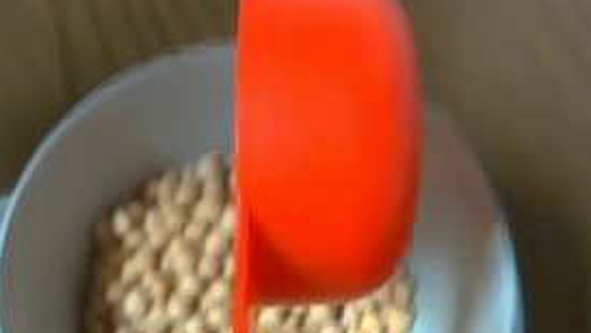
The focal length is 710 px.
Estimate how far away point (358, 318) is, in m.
0.194
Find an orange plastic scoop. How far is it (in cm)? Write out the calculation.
Pixel: (323, 37)
Endpoints: (236, 196), (416, 199)
Apparent size = sqrt((416 - 236)^2 + (199 - 196)^2) = 180 px
Real size ≈ 2.6 cm
Distance from the camera = focal length * real size / apparent size = 710 * 2.6 / 180 = 10.3 cm
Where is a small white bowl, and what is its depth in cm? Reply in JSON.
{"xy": [156, 117], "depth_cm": 19.5}
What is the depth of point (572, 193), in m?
0.256
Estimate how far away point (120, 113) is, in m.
0.186
